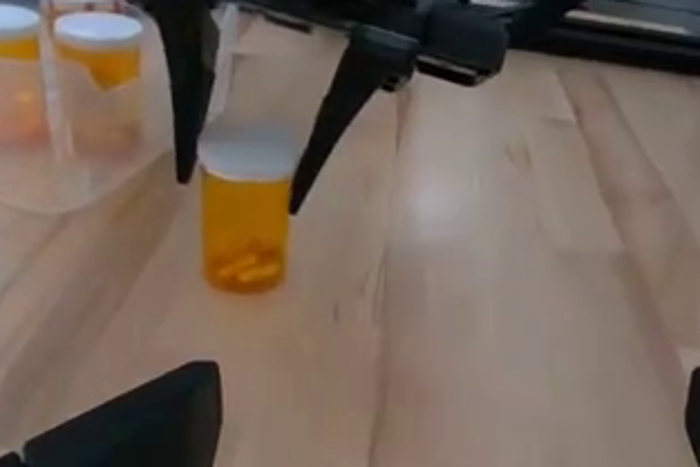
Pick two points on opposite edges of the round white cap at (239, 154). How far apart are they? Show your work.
True size ≈ 4.0 cm
Endpoints: (200, 154), (296, 154)
Size in the image = 296 - 200 = 96 px
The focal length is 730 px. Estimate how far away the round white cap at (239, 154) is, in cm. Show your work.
Depth = focal length * true size / size in the image = 730 * 4.0 / 96 = 30.4 cm
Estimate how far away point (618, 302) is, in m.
0.375
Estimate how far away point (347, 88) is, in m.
0.291
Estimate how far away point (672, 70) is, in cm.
72.0
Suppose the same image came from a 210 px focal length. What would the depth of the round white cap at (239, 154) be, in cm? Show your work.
Depth = focal length * true size / size in the image = 210 * 4.0 / 96 = 8.8 cm
